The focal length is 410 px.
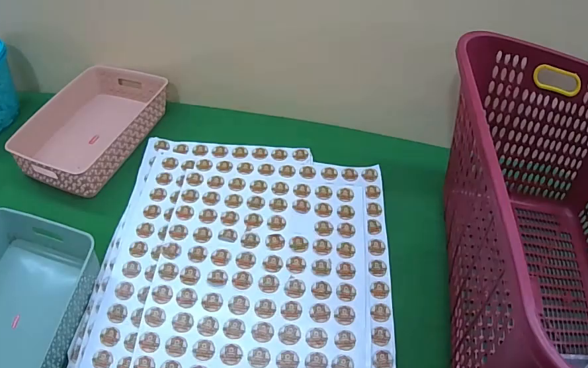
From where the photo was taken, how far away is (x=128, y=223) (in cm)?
64.2

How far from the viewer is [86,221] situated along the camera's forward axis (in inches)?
24.83

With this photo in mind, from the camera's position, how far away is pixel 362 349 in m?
0.54

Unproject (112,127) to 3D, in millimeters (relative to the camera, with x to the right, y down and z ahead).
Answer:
(-388, -126, 809)

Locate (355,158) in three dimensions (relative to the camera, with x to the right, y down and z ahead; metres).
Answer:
(0.120, -0.051, 0.784)

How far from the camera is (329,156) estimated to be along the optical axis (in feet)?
2.58

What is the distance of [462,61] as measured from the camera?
20.47 inches

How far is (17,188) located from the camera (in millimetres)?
702

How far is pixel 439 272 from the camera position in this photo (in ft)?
2.02

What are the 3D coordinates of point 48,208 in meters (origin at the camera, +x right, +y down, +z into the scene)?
(-0.454, 0.039, 0.655)

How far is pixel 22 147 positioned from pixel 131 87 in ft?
0.95

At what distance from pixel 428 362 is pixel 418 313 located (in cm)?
7.9

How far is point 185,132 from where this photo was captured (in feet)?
2.66

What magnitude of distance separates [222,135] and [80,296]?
42.9 centimetres

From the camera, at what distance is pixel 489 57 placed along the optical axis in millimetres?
592
